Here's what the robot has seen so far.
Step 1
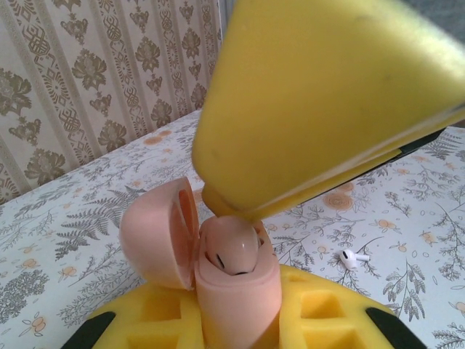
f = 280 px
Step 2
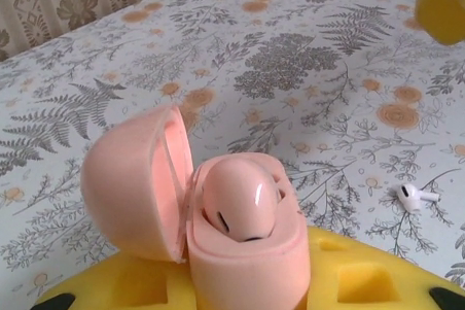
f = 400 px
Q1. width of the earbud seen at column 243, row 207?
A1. 13mm

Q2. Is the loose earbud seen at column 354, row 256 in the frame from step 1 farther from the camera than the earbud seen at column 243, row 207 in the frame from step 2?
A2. yes

